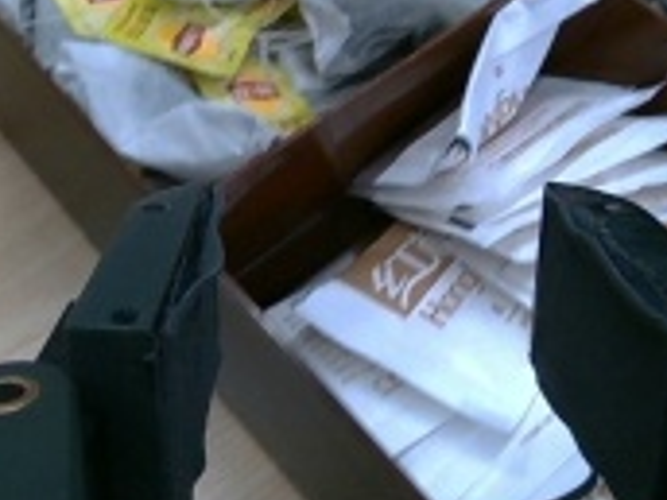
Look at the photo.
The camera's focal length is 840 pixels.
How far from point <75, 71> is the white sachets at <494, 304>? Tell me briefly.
Estimated: 103 millimetres.
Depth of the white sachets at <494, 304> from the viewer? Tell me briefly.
The camera is 186 millimetres from the white sachets at <494, 304>.
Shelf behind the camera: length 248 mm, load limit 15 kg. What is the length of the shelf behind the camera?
248 mm
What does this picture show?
A dark gripper is poised over a brown divided box holding white paper packets on one side and yellow packets with clear plastic wrapping on the other.
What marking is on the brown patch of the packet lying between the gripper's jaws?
It has a white line logo on it.
